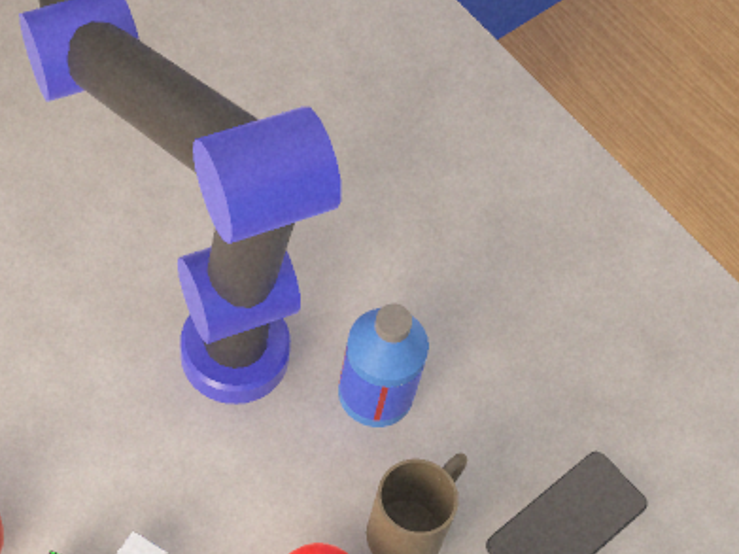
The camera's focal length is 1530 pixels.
(1) How far back from the lens is the mug at column 414, row 509?
Solution: 133 cm
(2) Quick one: pixel column 456, row 235 or pixel column 193, row 284, which is farther out from the camera?
Solution: pixel column 456, row 235
(3) I want to know how far the phone at column 566, row 526 is from the camera.
Solution: 133 cm
(4) Need depth of pixel column 437, row 386 from the camera.
Solution: 139 cm
(5) the depth at pixel column 590, row 114?
Solution: 250 cm
